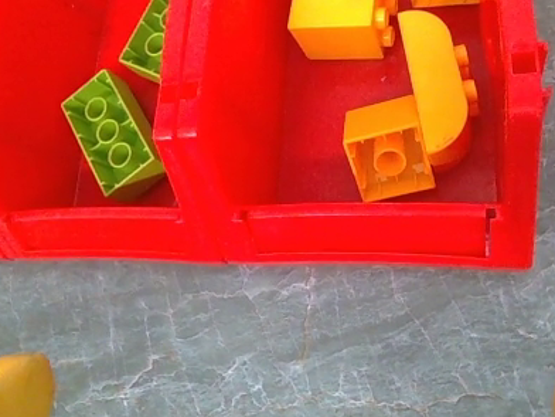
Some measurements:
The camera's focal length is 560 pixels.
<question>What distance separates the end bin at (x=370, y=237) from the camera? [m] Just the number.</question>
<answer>0.207</answer>
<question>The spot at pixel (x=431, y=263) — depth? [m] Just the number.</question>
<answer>0.206</answer>
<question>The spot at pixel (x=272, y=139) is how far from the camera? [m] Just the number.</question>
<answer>0.254</answer>
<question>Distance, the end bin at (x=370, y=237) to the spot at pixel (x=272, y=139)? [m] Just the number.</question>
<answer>0.073</answer>
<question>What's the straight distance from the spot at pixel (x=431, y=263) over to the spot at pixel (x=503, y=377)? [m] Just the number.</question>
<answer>0.056</answer>
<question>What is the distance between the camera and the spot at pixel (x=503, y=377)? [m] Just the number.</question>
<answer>0.216</answer>
